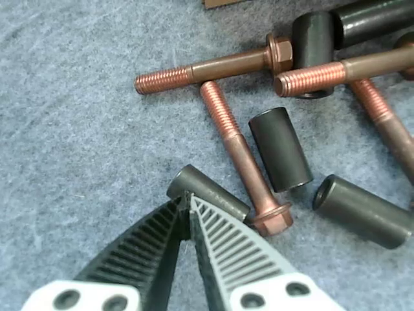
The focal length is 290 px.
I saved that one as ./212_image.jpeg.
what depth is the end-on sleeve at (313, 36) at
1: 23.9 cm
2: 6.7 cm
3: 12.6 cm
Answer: 3
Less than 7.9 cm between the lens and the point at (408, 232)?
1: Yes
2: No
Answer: 2
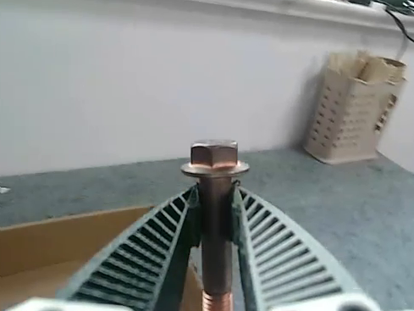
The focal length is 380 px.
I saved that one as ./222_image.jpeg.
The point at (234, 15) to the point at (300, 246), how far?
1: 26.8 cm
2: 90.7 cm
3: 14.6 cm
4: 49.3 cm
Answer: 4
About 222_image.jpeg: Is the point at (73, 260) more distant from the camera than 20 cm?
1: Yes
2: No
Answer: 1
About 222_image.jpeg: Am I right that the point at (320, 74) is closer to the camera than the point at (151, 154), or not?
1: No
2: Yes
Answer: 1
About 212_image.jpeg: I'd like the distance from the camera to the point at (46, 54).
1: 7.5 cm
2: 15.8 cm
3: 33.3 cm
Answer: 2
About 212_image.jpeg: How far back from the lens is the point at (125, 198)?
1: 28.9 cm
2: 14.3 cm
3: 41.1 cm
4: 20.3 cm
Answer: 2
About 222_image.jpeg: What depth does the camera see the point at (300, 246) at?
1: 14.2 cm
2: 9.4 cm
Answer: 2
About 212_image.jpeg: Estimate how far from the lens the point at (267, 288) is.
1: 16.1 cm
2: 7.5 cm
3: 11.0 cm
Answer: 2
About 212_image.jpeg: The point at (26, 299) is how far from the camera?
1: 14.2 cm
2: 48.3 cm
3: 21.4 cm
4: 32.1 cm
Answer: 1
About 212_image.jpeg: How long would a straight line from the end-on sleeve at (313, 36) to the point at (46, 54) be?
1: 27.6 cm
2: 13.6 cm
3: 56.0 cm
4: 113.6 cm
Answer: 2
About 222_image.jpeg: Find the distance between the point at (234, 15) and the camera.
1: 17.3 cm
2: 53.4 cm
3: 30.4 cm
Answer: 2
